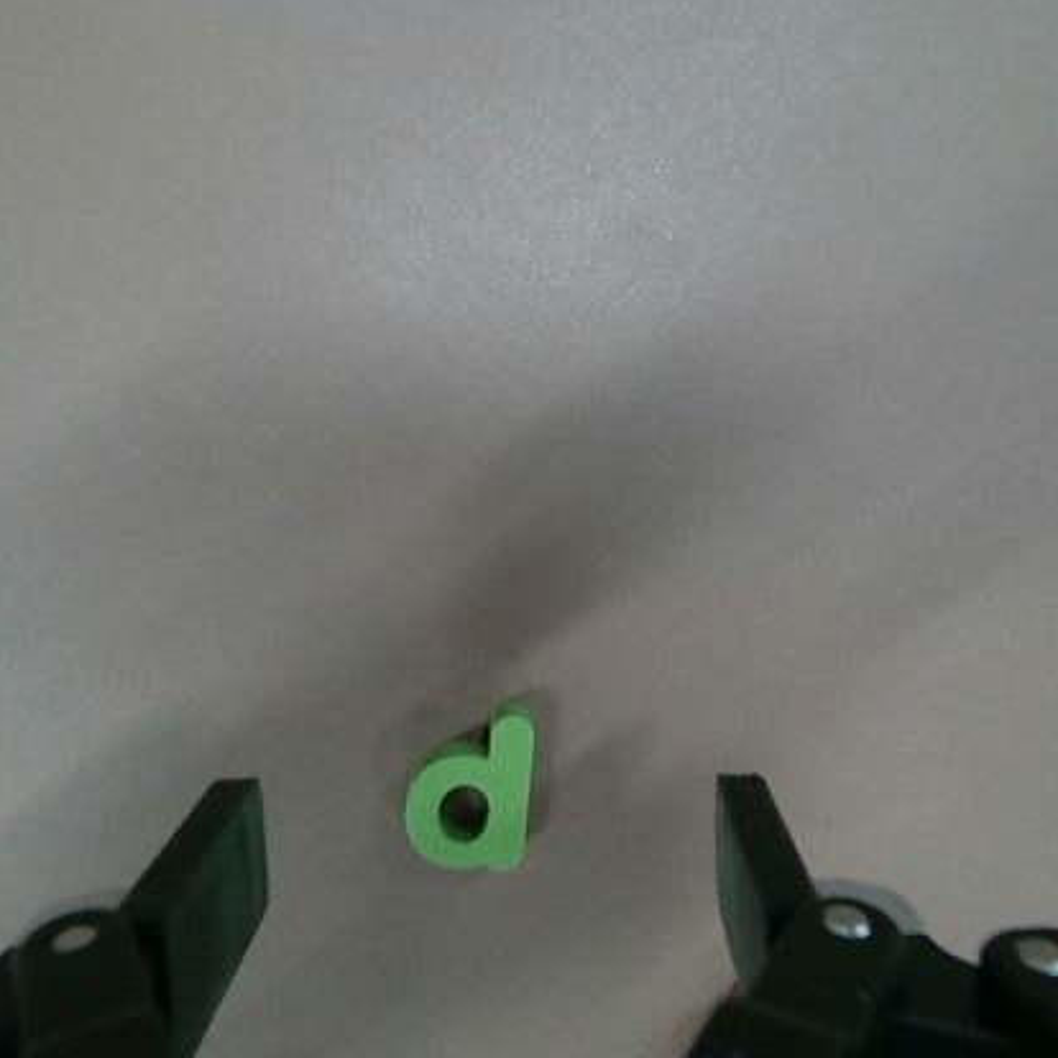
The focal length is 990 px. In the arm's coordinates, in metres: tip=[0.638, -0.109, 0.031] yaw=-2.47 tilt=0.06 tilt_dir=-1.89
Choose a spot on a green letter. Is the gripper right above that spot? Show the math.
Green letter: pixel (476, 793)
Where the gripper would land: (490, 739)
Error right in the image ≈ -0.003 m
Error up in the image ≈ -0.014 m
Image right, in the arm's axes = (cos(yaw), sin(yaw)) = (cos(-2.47), sin(-2.47)) = (-0.783, -0.622)
Image up, in the arm's axes = (-sin(yaw), cos(yaw)) = (0.622, -0.783)
Move = error right × image right + error up × image up = -0.003 × (-0.783, -0.622) + (-0.014) × (0.622, -0.783) = (-0.006, 0.013) m
Goal = tip + move = (0.638, -0.109) + (-0.006, 0.013) = (0.632, -0.096) m
Length of the move = √((-0.006)² + 0.013²) = 0.014 m
Lined up (within 0.02 m)? 0.014 < 0.02, so yes
